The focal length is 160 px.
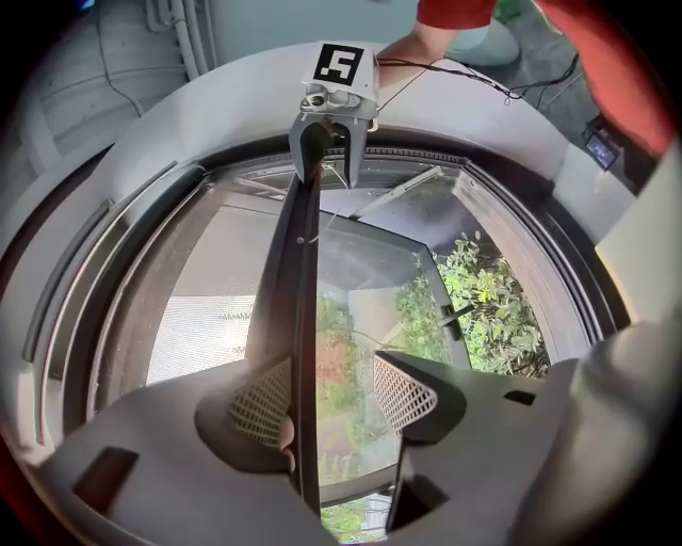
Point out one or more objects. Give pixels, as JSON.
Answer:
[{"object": "mesh", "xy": [203, 331]}]

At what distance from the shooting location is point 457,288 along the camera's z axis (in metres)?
0.584

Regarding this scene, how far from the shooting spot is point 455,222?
1.955 feet

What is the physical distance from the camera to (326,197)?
47.5cm

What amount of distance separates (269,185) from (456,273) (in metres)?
0.762

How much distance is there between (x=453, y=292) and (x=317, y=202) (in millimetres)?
685

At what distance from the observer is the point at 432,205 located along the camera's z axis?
0.539 m

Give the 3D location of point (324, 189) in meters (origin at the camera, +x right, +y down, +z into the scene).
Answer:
(-0.044, -0.255, 0.456)

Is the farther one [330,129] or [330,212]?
[330,212]

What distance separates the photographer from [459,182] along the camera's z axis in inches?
16.38

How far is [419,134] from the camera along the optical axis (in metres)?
0.330

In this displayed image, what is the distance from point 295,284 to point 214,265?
0.971ft

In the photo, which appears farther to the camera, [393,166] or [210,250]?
[393,166]

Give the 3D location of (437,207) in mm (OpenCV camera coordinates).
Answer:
(385, -259, 550)

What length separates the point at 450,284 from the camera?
62.6 cm

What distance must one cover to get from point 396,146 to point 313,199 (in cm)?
33.0

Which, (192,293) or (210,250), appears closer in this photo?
(192,293)

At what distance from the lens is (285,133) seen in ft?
1.086
